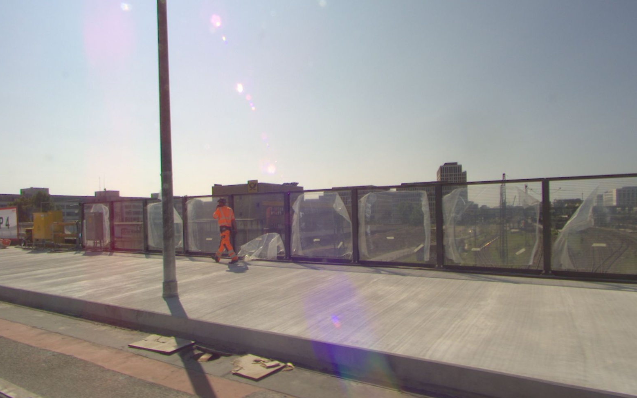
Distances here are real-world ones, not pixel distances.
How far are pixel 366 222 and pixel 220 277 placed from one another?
3.71 metres

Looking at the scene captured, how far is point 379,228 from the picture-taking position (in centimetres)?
962

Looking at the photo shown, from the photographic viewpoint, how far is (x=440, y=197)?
8.85 m

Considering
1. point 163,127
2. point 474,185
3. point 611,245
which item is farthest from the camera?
point 474,185

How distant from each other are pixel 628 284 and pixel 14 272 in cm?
1312

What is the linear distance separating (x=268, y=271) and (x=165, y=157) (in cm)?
358

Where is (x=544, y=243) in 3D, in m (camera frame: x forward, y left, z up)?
(7.81, -4.26, -0.81)

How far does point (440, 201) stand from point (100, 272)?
811 cm

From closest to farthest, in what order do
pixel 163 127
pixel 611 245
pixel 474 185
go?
pixel 163 127 < pixel 611 245 < pixel 474 185

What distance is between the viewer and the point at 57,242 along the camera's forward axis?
54.0 ft

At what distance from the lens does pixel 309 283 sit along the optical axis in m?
7.46

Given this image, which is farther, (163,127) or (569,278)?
(569,278)

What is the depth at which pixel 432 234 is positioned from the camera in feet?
29.7

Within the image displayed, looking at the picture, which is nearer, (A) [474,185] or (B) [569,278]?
(B) [569,278]

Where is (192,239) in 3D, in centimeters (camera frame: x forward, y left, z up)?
(1267, 406, -126)

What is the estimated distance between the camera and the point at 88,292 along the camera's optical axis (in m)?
7.06

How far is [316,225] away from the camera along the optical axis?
10451mm

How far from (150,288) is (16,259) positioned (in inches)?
327

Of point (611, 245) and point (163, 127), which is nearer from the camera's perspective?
point (163, 127)

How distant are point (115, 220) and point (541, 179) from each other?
45.5ft

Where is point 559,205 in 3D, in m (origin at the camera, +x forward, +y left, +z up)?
(7.90, -4.56, -0.13)

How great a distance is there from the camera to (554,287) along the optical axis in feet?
22.6

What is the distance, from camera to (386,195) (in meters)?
9.55
